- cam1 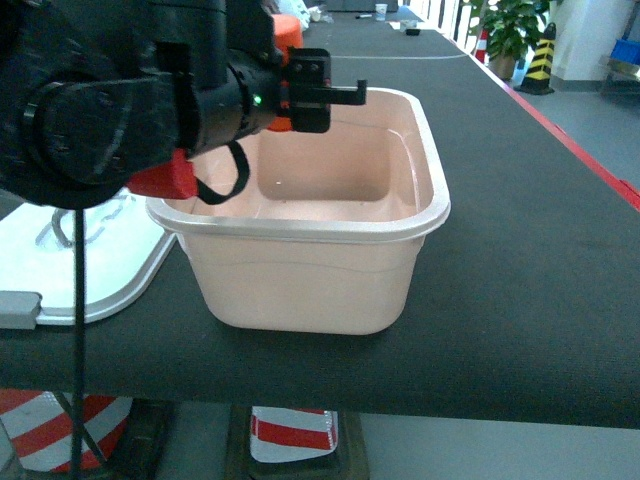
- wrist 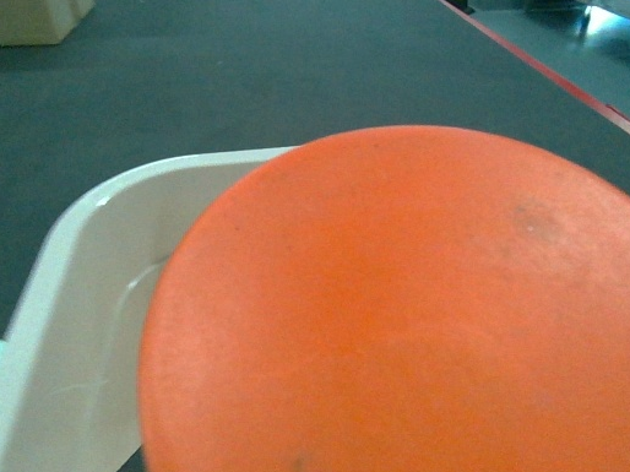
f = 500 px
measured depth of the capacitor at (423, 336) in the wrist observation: 6.7 cm
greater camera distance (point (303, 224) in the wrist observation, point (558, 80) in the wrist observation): point (558, 80) in the wrist observation
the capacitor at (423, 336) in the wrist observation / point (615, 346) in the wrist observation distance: 2.7 cm
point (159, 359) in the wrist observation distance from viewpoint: 6.4 cm
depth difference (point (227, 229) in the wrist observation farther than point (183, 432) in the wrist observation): 2.0 cm
